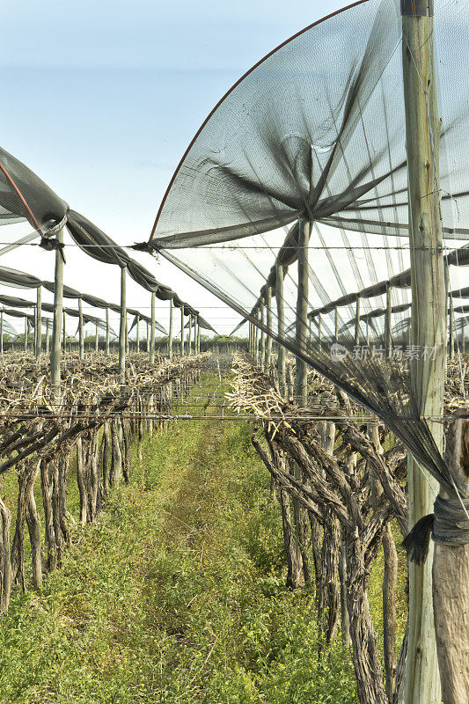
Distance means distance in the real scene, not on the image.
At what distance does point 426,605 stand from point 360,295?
1.58 meters

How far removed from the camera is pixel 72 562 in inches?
338

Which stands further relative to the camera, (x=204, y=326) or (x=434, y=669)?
(x=204, y=326)

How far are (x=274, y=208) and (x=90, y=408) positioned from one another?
16.9 feet

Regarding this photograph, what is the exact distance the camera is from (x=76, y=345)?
5725 centimetres

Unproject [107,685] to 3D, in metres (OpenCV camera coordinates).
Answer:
(-1.28, 3.38, 5.58)

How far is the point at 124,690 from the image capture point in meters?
5.42

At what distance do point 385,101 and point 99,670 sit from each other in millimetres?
6117

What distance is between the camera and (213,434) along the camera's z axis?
67.8 ft

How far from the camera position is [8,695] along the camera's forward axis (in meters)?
5.31

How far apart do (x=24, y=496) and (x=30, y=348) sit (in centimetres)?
4010

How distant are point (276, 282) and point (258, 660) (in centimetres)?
478

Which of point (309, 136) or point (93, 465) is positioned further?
point (93, 465)

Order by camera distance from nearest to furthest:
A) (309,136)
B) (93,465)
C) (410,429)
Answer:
(410,429) → (309,136) → (93,465)

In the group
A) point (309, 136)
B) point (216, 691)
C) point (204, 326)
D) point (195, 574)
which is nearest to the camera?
point (309, 136)

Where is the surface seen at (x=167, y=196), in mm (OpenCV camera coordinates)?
(-433, -1006, 3570)

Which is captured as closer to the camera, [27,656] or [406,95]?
[406,95]

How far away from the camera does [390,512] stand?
4.71 metres

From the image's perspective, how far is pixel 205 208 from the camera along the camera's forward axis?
372 cm

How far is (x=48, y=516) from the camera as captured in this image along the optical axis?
8.48m

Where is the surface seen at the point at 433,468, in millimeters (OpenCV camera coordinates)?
(876, 513, 2426)

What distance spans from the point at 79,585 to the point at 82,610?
0.43 meters

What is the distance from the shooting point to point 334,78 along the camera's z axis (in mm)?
2922
